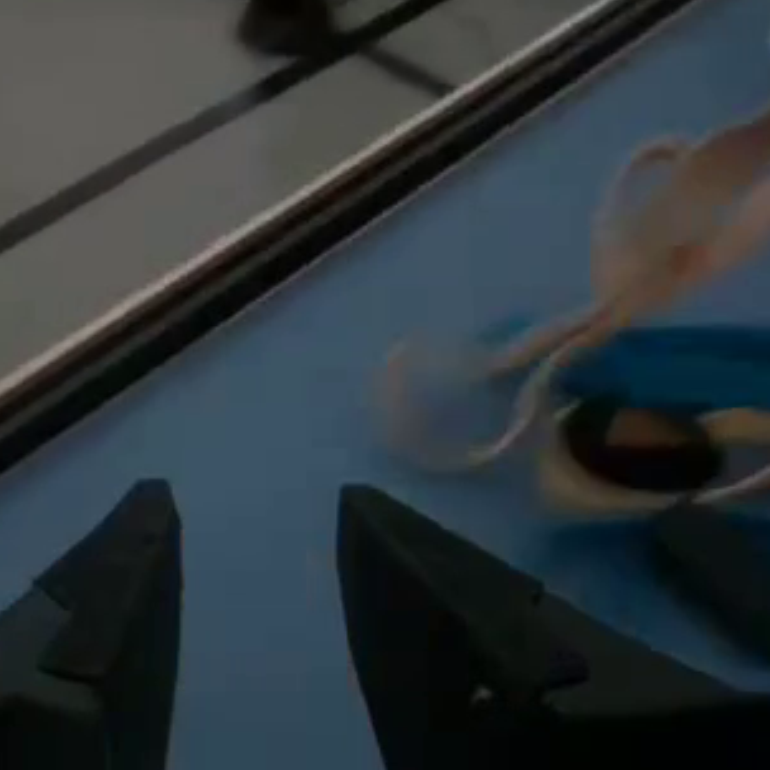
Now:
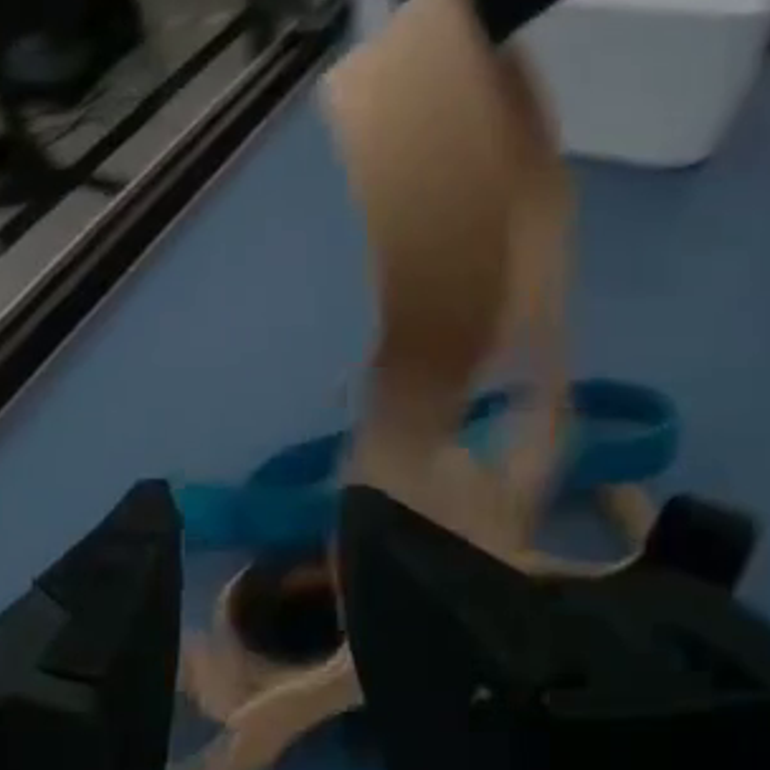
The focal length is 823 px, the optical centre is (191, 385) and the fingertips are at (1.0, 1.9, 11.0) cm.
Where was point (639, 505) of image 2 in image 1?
out of view
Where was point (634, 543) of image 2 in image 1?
out of view
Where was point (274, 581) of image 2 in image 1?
[604, 421]
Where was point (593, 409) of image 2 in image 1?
out of view
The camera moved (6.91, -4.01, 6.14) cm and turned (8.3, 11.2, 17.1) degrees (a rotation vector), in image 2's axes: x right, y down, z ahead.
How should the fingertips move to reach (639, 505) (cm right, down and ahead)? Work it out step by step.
Match in image 1: out of view, so can't triangulate
Depth by eye ≈ 27.3 cm
Right of the camera = (x - centre x) * depth / focal length = (639 - 191) * 27.3 / 823 = 14.9 cm
Down from the camera = (y - centre y) * depth / focal length = (505 - 385) * 27.3 / 823 = 4.0 cm
From the fingertips = (right, down, depth) - fingertips = (14.9, 4.0, 27.3) - (1.0, 1.9, 11.0) = (13.9, 2.1, 16.3) cm
Between the fingers? no
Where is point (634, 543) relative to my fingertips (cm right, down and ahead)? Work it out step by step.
Match in image 1: out of view, so can't triangulate
Depth by eye ≈ 27.0 cm
Right of the camera ≈ 14.7 cm
Down from the camera ≈ 5.2 cm
From the fingertips = (right, down, depth) - fingertips = (14.7, 5.2, 27.0) - (1.0, 1.9, 11.0) = (13.7, 3.3, 16.0) cm
Between the fingers? no
